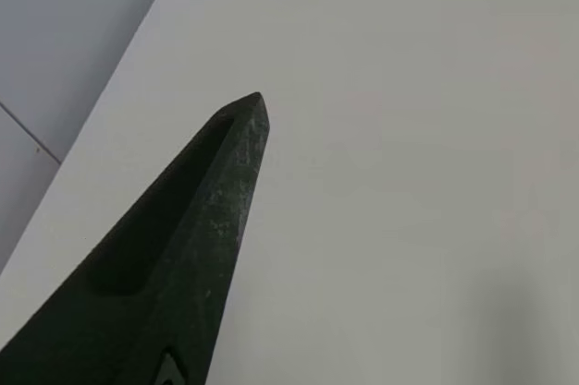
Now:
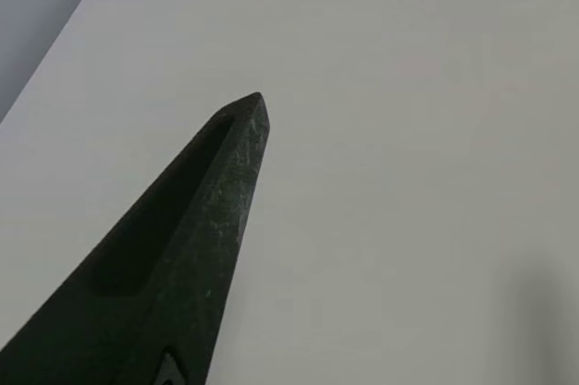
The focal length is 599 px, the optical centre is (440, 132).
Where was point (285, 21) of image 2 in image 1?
[347, 24]
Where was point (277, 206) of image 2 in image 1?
[342, 203]
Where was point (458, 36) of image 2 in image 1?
[509, 47]
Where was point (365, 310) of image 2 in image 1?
[422, 303]
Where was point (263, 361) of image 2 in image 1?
[331, 342]
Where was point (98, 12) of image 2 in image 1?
[172, 6]
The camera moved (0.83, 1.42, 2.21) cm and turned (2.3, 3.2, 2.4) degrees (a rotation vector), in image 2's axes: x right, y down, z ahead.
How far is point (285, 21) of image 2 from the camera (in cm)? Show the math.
In image 1: (347, 24)
Lens distortion: small
Corrected for the turn = (347, 24) rotated by (-2.3, -3.2, -2.4) degrees = (309, 52)
Disparity in y = 52 − 21 = 31 px
Pixels from centre = 52 − 132 = -80 px
Depth = (focal length × move down − pixels from centre × move ahead) / disparity = (599 × 1.42 − (-80) × 2.21) / 31 = (850.58 − (-176.8)) / 31 = 1027.38 / 31 = 33.1 cm
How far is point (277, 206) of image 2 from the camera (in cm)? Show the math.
In image 1: (342, 203)
Lens distortion: small
Corrected for the turn = (342, 203) rotated by (-2.3, -3.2, -2.4) degrees = (310, 233)
Disparity in x = 310 − 277 = 33 px
Pixels from centre = 310 − 440 = -130 px
Depth = (focal length × move right − pixels from centre × move ahead) / disparity = (599 × 0.83 − (-130) × 2.21) / 33 = (497.17 − (-287.3)) / 33 = 784.47 / 33 = 23.8 cm
